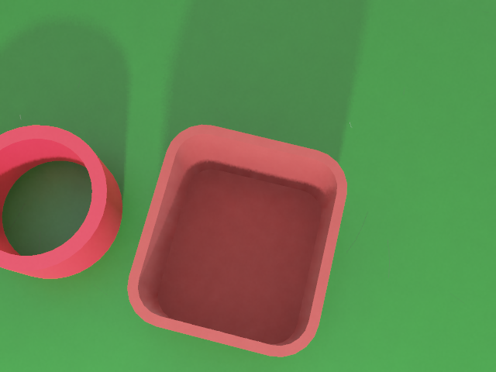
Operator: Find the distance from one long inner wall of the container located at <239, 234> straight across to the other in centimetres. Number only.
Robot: 10
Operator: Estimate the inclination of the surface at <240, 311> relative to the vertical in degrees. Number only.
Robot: 90
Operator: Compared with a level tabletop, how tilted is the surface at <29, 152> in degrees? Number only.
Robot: 90
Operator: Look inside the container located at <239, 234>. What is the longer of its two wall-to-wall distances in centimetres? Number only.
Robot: 11
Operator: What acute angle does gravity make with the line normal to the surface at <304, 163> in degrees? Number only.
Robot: 90
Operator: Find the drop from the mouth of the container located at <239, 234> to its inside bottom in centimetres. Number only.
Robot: 7
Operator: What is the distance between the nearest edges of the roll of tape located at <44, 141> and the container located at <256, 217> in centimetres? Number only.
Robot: 3
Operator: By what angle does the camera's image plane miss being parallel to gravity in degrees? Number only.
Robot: 75
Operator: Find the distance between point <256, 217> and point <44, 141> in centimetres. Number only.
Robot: 15
